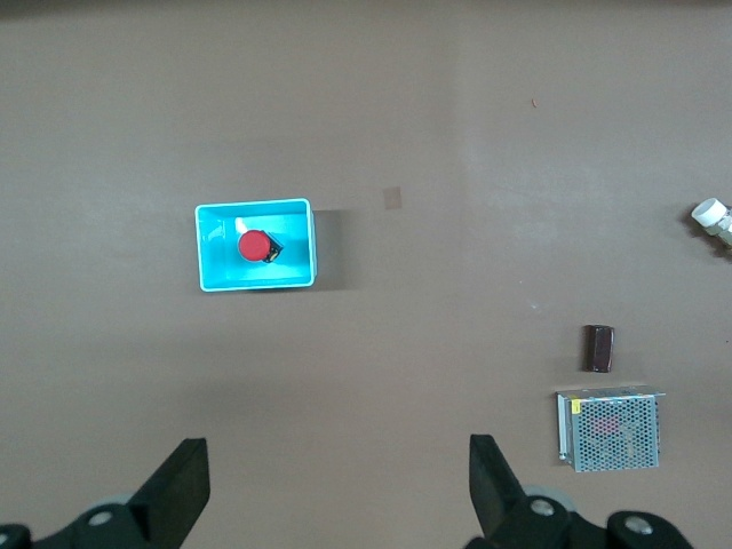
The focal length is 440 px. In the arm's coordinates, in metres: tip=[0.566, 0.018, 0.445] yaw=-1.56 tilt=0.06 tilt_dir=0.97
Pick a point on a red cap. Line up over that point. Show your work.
Red cap: pixel (255, 245)
Where the gripper would land: (378, 306)
Error right in the picture ≈ -0.146 m
Error up in the picture ≈ 0.086 m
Picture right, in the arm's axes = (cos(yaw), sin(yaw)) = (cos(-1.56), sin(-1.56)) = (0.011, -1.000)
Picture up, in the arm's axes = (-sin(yaw), cos(yaw)) = (1.000, 0.011)
Move = error right × picture right + error up × picture up = -0.146 × (0.011, -1.000) + 0.086 × (1.000, 0.011) = (0.084, 0.147) m
New position = tip + move = (0.566, 0.018) + (0.084, 0.147) = (0.650, 0.165) m
Distance to move = √(0.084² + 0.147²) = 0.169 m
Lined up to begin with (within 0.02 m)? 0.169 ≥ 0.02, so no
